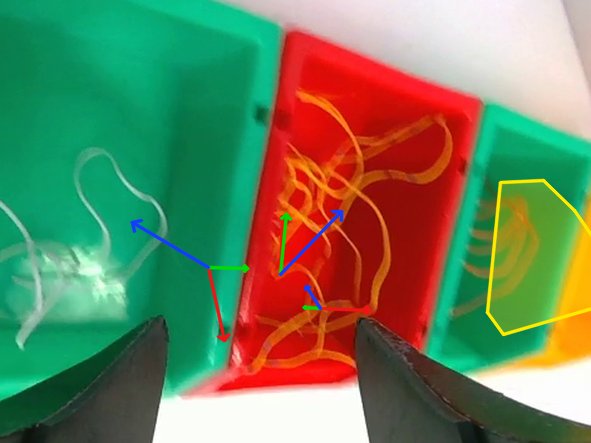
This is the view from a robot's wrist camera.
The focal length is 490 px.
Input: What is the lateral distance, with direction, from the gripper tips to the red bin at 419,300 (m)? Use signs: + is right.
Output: 0.085
